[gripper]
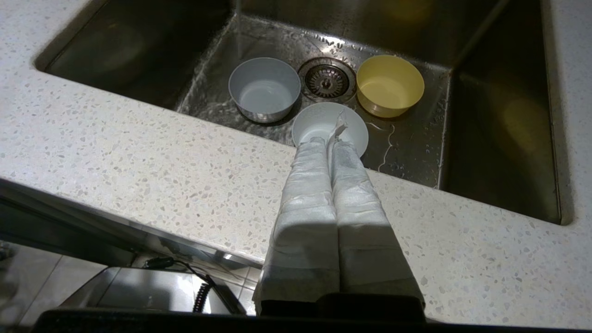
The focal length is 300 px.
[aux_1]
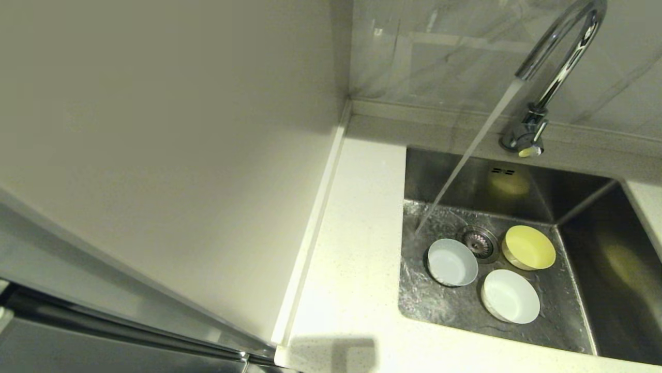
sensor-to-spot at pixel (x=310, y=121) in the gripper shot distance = 0.507 metres
